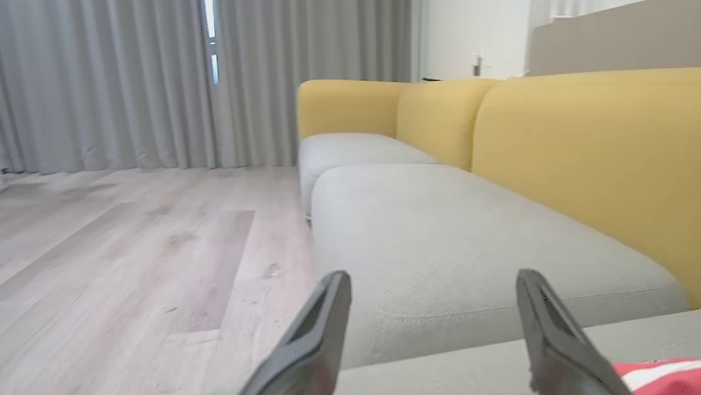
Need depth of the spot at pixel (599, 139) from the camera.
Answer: 87.1cm
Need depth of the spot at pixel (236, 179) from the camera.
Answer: 303.9cm
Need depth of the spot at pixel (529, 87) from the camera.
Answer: 125.0cm
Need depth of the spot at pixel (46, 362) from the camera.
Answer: 103.0cm
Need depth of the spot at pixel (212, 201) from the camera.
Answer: 243.9cm
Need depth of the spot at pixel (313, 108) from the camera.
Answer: 269.5cm
